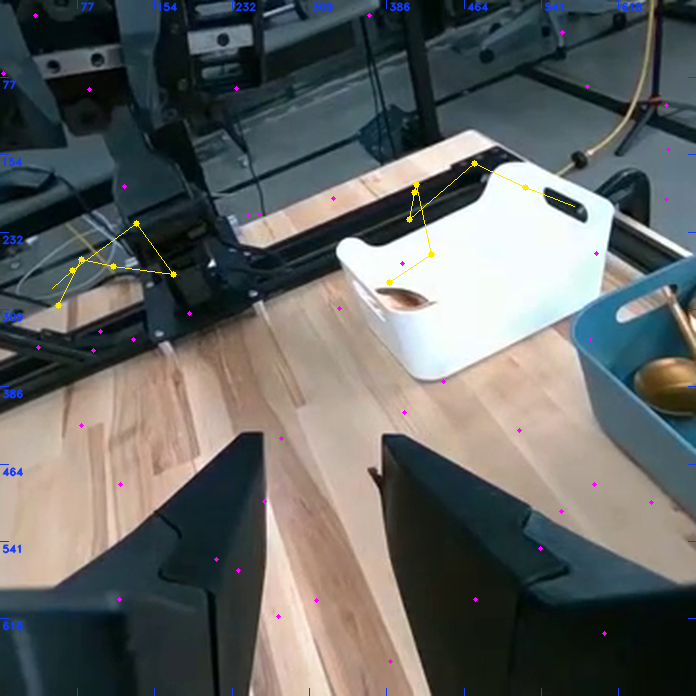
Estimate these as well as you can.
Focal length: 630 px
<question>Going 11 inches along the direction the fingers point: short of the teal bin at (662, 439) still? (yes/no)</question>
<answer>No.</answer>
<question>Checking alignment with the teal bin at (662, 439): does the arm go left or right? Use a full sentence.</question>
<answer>To line up with the teal bin at (662, 439), the gripper must shift right.</answer>
